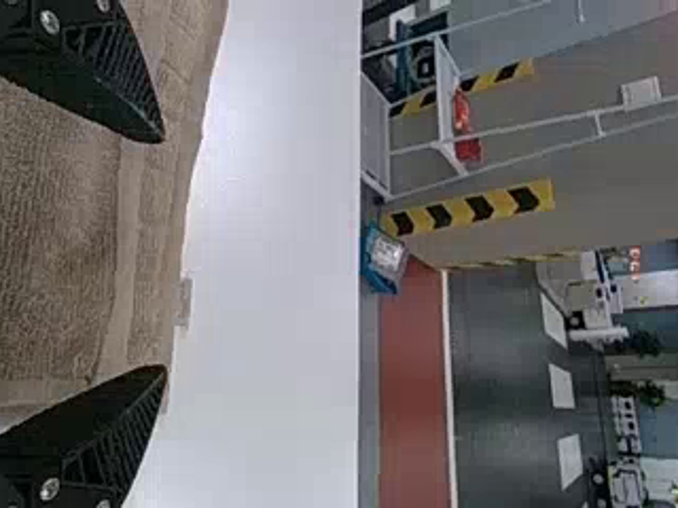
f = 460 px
Tell me: the towel seen at (39, 231) or point (274, 236), which is nearer the camera? Use a full sentence.
Answer:
In the comparison between the towel seen at (39, 231) and point (274, 236), the closer to the camera is the towel seen at (39, 231).
Of point (571, 462) and the small tag seen at (185, 303), which sits deeper in the scene? Use a full sentence.
Answer:
Ranking point (571, 462) and the small tag seen at (185, 303) by depth, the farther comes out as point (571, 462).
What is the depth value of point (462, 295)? (in inches) Use a full sentence.
Answer:
The depth of point (462, 295) is 129.2 inches.
Taking depth into account, what's the distance between the towel seen at (39, 231) and point (571, 462)? (in inches) Use a full sentence.
Answer:
A string stretched from the towel seen at (39, 231) to point (571, 462) would measure 280.3 inches.
Next, the distance between the small tag seen at (185, 303) and point (293, 85). (in inches) Use a full sentence.
Answer:
As the crow flies, the small tag seen at (185, 303) to point (293, 85) is 8.0 inches.
Which is more close to camera, point (433, 299) or point (293, 85)? Use a full sentence.
Answer:
Comparing point (433, 299) and point (293, 85), the smaller distance from the camera belongs to point (293, 85).
I'm trying to tell which is farther from the camera, point (484, 219) or point (174, 236). Use a full sentence.
Answer:
From the camera's viewpoint, the farther of point (484, 219) and point (174, 236) is point (484, 219).
